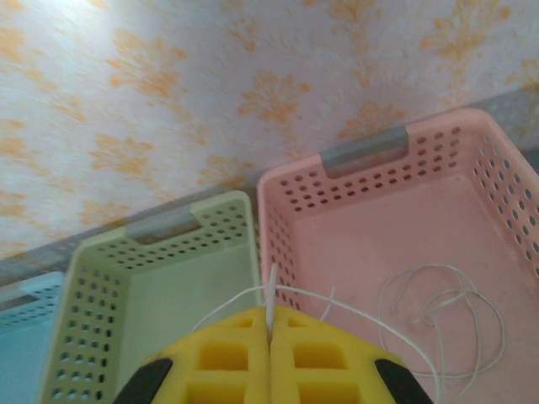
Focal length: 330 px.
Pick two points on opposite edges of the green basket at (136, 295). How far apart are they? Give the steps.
Physical size ≈ 23.1 cm
Edge pixels: (49, 361), (249, 200)
Apparent size = √((249 − 49)² + (361 − 200)²) = 257 px
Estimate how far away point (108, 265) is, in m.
0.38
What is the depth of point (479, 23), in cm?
22.9
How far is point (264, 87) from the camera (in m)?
0.25
